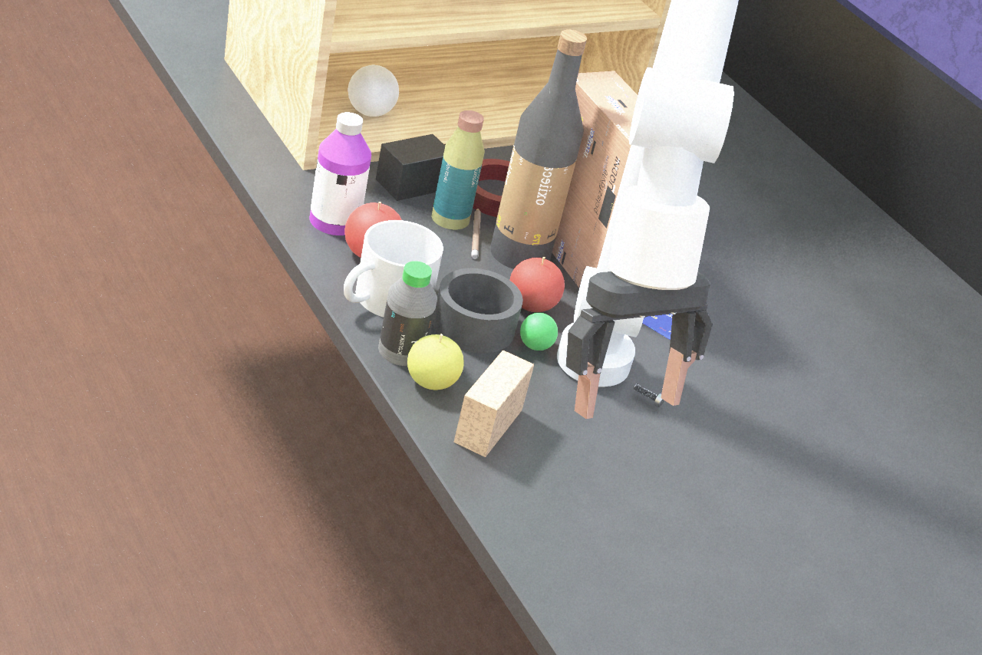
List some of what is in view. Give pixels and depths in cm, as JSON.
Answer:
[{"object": "bottle", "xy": [459, 172], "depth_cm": 179.4}]

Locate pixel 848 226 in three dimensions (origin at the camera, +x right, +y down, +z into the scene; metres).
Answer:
(0.493, -0.139, 2.035)

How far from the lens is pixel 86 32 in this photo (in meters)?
3.54

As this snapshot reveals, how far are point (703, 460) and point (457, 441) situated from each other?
0.27 meters

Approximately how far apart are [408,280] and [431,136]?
1.286 feet

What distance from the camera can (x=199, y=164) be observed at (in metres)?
3.19

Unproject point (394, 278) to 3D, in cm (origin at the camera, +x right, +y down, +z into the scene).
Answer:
(-10.7, -5.4, 164.5)

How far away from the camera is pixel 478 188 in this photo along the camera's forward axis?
1.89 meters

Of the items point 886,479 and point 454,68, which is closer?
point 886,479

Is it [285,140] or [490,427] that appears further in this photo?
[285,140]

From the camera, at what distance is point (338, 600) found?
230.4 centimetres

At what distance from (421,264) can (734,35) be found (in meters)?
0.94

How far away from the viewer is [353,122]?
1720 mm

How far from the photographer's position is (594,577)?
1.42 metres

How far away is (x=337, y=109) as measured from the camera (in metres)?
1.99

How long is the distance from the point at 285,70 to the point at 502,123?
1.070ft

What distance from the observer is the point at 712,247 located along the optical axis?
1.93 m

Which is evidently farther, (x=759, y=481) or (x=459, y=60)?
(x=459, y=60)
